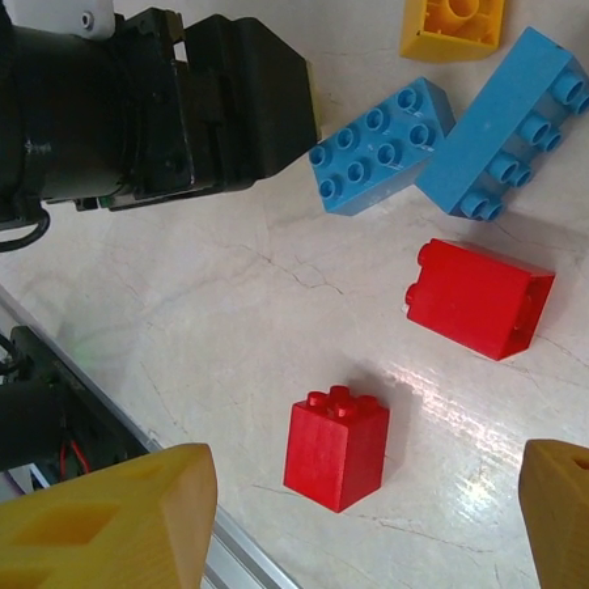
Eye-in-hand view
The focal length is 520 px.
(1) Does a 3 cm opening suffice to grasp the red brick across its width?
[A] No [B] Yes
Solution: A
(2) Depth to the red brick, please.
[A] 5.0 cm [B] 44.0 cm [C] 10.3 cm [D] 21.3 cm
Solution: D
